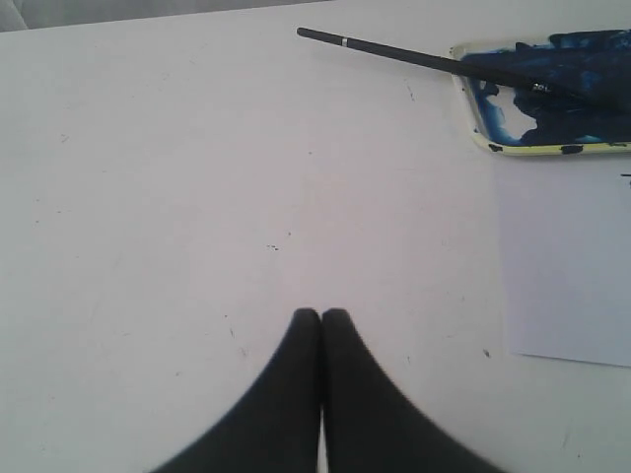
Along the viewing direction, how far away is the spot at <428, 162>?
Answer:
0.386 m.
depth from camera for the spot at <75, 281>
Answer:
0.326 m.
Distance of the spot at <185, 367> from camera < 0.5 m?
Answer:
Yes.
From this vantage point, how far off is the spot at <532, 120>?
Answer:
0.409 m.
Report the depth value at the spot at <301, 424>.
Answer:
0.071 m.
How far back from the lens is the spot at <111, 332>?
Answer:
0.292 m.
